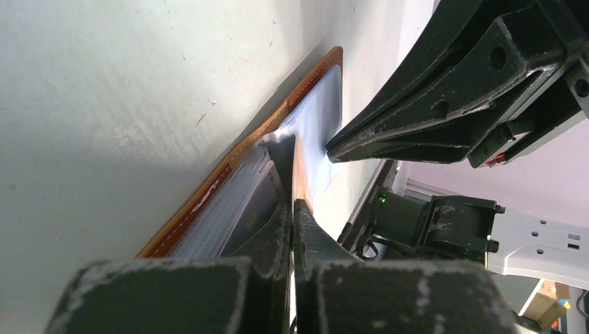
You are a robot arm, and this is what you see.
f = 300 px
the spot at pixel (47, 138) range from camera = 6.7 centimetres
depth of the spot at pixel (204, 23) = 9.5 centimetres
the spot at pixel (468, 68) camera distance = 11.5 centimetres
